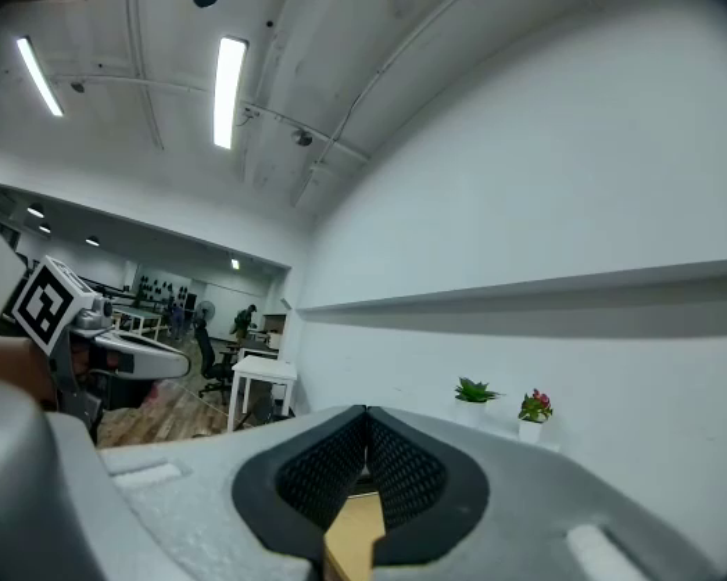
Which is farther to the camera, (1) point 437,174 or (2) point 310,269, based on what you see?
(2) point 310,269

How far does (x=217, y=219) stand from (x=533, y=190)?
11.583ft

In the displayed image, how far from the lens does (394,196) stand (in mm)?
1413

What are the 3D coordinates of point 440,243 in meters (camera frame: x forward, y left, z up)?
(0.929, -0.354, 0.222)

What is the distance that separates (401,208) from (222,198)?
2.95m

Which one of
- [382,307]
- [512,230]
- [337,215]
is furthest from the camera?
[337,215]

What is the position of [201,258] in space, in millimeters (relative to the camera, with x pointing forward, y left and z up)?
(4841, 4297, 907)

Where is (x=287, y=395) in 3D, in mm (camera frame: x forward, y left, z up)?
(1824, 740, -1008)

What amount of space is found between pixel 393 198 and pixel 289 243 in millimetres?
2311

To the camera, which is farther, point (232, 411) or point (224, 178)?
point (224, 178)

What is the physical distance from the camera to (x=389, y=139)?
1.81m

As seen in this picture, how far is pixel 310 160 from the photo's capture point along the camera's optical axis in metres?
2.48

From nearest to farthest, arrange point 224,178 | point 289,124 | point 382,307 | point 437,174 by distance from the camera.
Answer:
point 437,174
point 382,307
point 289,124
point 224,178

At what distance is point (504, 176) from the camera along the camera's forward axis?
0.69m

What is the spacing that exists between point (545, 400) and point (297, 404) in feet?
8.94

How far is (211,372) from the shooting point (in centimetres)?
240.6

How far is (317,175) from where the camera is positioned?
2.52 m

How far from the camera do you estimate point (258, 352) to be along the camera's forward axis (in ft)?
10.84

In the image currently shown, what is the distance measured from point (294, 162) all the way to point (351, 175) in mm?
852

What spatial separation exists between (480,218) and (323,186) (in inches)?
97.68

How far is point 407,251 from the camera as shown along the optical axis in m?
1.13

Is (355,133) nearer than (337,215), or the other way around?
(355,133)

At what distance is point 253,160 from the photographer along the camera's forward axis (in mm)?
2520
